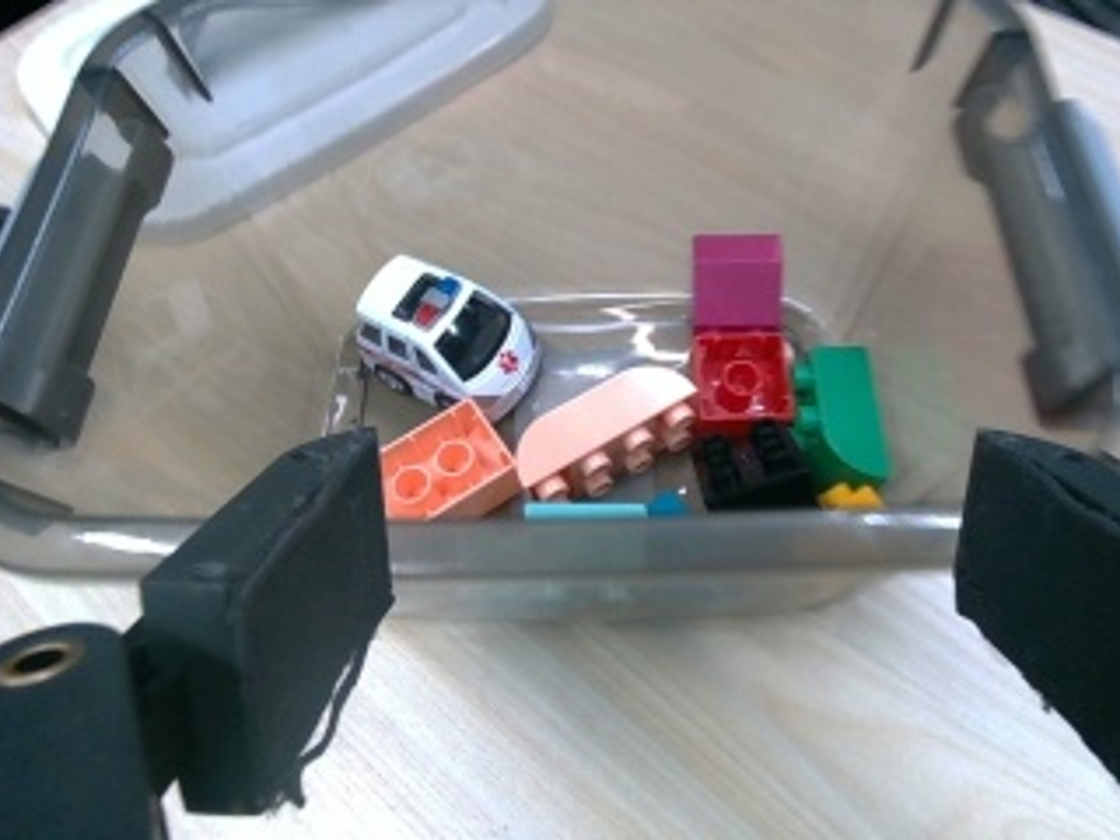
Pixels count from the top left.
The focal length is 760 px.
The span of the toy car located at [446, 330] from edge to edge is 4.7cm.
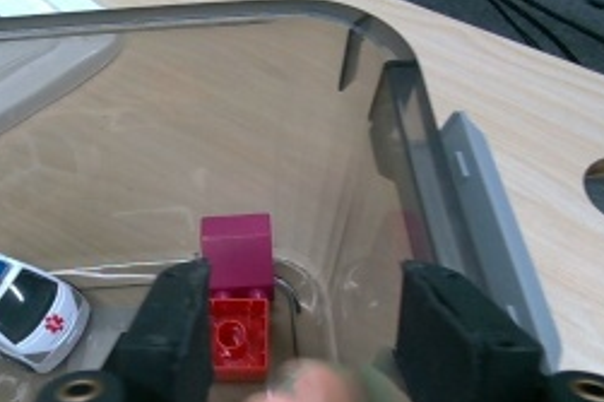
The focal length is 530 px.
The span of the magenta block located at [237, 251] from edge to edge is 3.0cm.
